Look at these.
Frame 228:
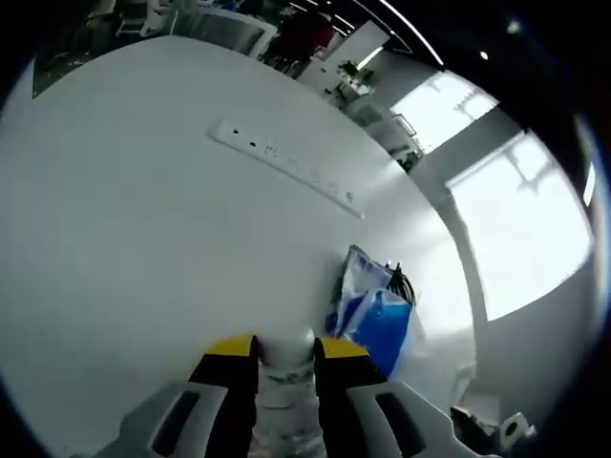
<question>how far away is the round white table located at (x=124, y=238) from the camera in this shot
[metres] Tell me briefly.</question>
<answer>Close to 0.138 m.</answer>
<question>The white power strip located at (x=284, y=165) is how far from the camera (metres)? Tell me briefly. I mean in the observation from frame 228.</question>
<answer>Looks like 0.284 m.</answer>
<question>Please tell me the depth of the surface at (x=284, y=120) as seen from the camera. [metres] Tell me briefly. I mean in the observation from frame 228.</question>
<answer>Its depth is about 0.338 m.</answer>
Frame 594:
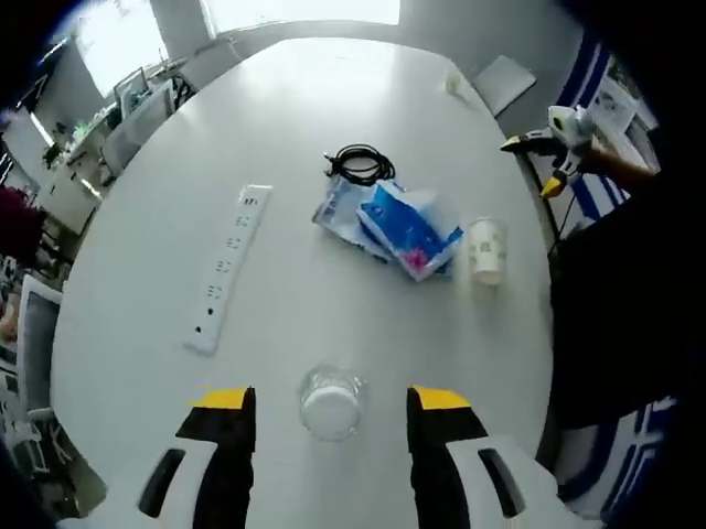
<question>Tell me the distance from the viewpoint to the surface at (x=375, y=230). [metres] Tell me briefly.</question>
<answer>Close to 0.329 m.</answer>
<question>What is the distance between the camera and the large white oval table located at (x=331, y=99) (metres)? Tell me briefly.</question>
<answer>The depth is 0.503 m.</answer>
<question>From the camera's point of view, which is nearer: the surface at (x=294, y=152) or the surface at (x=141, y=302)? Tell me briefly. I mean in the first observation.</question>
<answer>The surface at (x=141, y=302) is in front.</answer>
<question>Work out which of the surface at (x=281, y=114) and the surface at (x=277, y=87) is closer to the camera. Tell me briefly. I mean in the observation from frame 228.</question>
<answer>It's the surface at (x=281, y=114).</answer>
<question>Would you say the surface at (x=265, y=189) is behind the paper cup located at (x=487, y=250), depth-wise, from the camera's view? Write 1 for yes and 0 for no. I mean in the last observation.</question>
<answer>1</answer>
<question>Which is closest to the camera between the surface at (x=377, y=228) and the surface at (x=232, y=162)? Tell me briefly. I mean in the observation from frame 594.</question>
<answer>Looks like the surface at (x=377, y=228).</answer>
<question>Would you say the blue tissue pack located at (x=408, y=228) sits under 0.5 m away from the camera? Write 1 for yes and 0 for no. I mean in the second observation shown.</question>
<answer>1</answer>
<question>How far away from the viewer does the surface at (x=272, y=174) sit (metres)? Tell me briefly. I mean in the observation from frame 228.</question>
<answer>Depth: 0.265 m.</answer>
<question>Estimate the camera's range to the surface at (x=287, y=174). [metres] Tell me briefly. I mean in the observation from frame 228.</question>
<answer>Roughly 0.281 m.</answer>
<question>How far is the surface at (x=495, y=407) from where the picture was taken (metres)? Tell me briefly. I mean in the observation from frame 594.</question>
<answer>Its depth is about 0.259 m.</answer>
